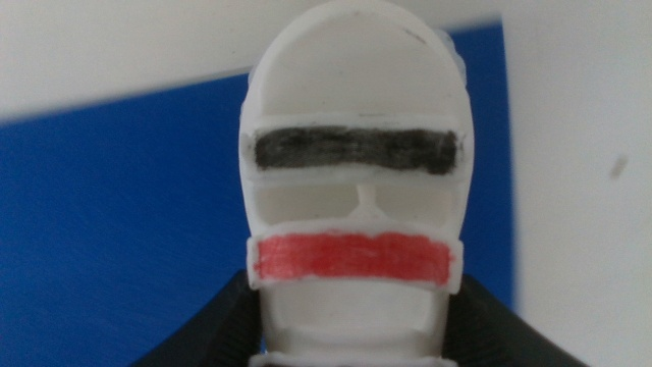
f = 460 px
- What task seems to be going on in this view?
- A white plastic piece appears to be held or positioned over a blue and pale surface, but the exact task is unclear.
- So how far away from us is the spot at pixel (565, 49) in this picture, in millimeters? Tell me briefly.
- The depth of the spot at pixel (565, 49) is 143 mm.
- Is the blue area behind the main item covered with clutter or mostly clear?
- The visible part of the blue area is mostly clear.
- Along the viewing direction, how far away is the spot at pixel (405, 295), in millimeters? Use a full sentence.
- From the lens, the spot at pixel (405, 295) is about 89 mm away.
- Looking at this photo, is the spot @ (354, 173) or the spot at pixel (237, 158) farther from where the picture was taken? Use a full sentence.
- From the camera's viewpoint, the farther of the spot @ (354, 173) and the spot at pixel (237, 158) is the spot at pixel (237, 158).
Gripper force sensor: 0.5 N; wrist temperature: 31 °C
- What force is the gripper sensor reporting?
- 0.5 N
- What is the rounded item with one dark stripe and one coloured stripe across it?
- It looks like a white plastic piece with a rounded top and raised bands, though its exact identity is unclear.
